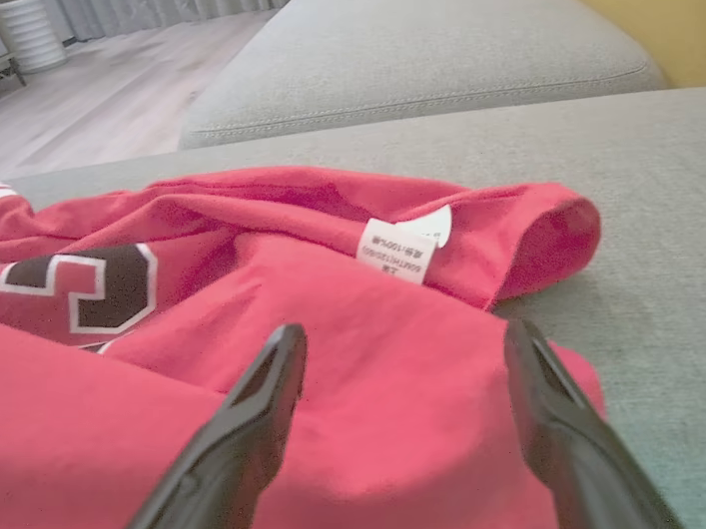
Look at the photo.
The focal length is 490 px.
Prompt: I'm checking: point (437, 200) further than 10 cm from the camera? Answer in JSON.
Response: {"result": true}

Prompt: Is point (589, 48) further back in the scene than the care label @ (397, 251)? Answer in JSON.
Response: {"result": true}

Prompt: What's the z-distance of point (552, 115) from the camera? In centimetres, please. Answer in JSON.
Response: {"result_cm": 31.6}

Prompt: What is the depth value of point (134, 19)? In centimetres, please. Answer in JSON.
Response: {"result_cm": 351.0}

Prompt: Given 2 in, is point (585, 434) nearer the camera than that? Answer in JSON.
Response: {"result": false}

